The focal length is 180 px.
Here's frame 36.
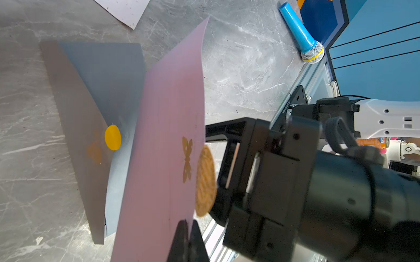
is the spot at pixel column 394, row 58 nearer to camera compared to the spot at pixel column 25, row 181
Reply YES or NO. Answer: NO.
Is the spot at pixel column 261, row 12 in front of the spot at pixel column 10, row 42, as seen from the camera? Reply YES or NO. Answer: NO.
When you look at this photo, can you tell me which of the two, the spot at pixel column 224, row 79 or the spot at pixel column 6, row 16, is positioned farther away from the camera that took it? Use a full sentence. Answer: Seen from the camera, of the spot at pixel column 224, row 79 and the spot at pixel column 6, row 16 the further one is the spot at pixel column 224, row 79.
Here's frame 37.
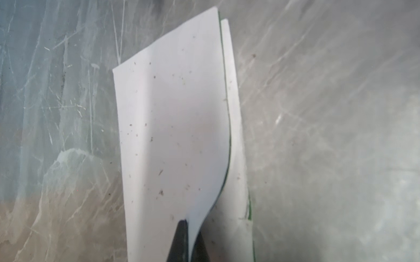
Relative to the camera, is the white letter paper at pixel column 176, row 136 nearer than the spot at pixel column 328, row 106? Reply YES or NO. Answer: NO.
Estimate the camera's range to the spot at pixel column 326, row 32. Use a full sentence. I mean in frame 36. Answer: In camera coordinates, the spot at pixel column 326, row 32 has a depth of 61.0 cm.
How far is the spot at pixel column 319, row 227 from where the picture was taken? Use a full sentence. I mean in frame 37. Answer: Looking through the camera, the spot at pixel column 319, row 227 is about 7.8 cm away.
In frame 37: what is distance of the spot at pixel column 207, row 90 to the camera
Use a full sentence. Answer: The camera sees the spot at pixel column 207, row 90 at a depth of 9.5 cm.
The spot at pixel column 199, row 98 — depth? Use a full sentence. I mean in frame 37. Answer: Along the camera's viewing axis, the spot at pixel column 199, row 98 is 9.6 cm out.
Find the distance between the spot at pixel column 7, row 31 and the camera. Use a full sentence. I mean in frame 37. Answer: The spot at pixel column 7, row 31 sits 20.2 cm from the camera.
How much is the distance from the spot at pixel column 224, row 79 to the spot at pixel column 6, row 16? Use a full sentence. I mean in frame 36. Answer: The real-world distance between the spot at pixel column 224, row 79 and the spot at pixel column 6, row 16 is approximately 29.3 cm.
